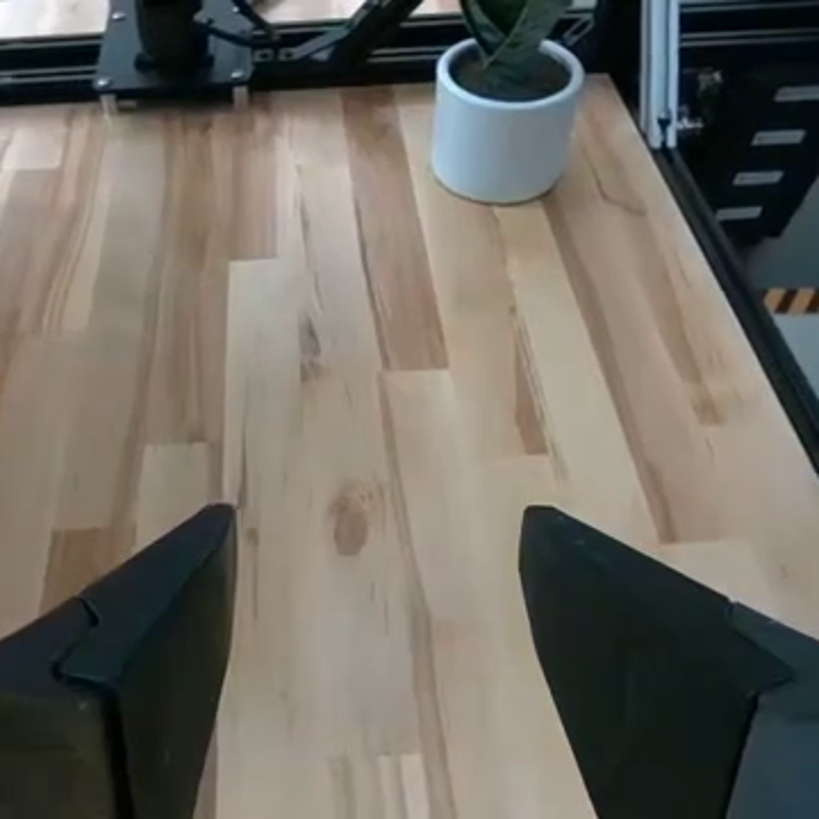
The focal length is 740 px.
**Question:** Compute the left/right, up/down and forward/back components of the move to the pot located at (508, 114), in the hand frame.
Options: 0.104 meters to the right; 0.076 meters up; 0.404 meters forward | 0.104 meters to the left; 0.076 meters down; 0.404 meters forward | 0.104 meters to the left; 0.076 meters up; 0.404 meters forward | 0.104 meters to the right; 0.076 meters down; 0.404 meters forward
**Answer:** 0.104 meters to the right; 0.076 meters up; 0.404 meters forward

